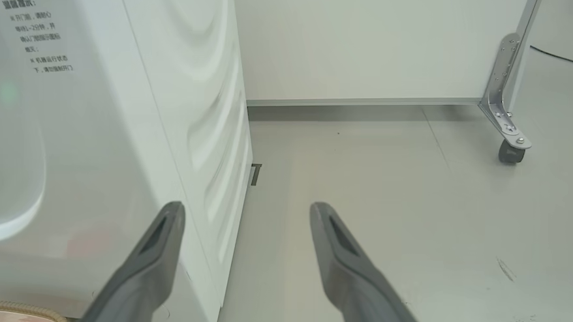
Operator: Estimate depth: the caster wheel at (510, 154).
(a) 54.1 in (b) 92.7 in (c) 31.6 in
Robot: c
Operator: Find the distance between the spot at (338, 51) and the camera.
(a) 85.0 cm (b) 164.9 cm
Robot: a
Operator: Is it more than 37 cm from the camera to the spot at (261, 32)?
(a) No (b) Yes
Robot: b
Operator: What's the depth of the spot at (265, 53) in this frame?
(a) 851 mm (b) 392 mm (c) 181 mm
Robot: a
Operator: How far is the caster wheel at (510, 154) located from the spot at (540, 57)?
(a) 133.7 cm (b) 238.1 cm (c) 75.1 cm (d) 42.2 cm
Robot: c
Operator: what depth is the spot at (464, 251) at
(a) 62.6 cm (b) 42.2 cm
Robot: a
